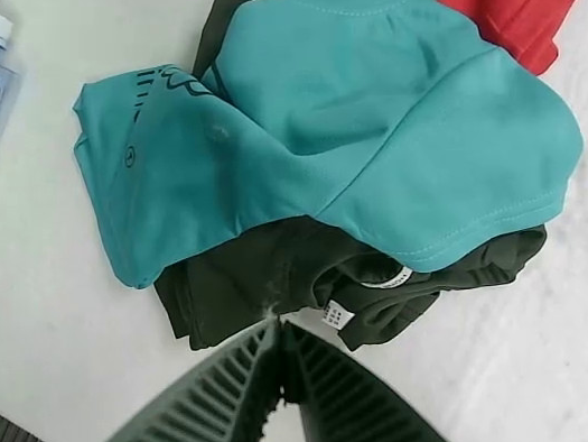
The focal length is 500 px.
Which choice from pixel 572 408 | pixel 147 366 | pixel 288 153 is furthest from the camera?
pixel 147 366

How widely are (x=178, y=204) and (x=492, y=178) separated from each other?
149 mm

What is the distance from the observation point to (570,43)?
0.269 metres

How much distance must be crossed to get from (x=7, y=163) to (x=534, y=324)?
35.3 centimetres

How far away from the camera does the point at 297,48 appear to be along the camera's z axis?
0.791ft

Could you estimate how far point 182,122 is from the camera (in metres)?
0.249

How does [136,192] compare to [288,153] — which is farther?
[136,192]

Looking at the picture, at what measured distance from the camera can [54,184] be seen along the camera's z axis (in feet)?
1.145

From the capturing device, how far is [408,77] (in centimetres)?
23.4

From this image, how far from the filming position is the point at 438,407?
270 mm

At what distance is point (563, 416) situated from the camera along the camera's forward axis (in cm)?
25.3

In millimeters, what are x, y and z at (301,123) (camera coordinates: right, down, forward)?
(4, -45, 237)

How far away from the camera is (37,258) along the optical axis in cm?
34.7

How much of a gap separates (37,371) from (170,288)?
120 mm

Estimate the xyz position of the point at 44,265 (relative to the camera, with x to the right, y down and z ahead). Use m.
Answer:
(-0.167, 0.030, 0.345)

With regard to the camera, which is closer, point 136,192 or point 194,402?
point 194,402

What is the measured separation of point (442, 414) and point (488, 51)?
18.7 centimetres
